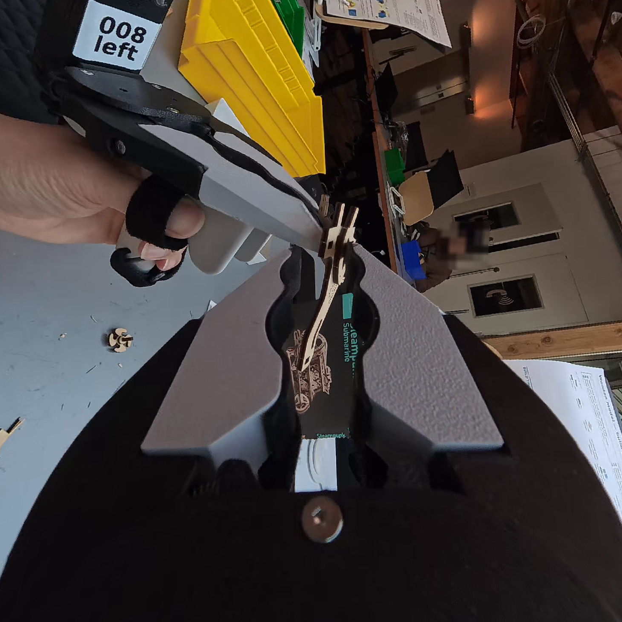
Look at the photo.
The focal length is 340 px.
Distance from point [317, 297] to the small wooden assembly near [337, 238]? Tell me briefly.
About 58.3 cm, straight-line.
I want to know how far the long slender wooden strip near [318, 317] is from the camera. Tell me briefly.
15.9 cm or so.
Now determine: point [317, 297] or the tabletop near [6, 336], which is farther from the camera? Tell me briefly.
That's point [317, 297].
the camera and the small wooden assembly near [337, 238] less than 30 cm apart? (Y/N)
Y.
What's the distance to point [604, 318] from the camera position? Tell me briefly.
Point [604, 318] sits about 387.3 cm away.
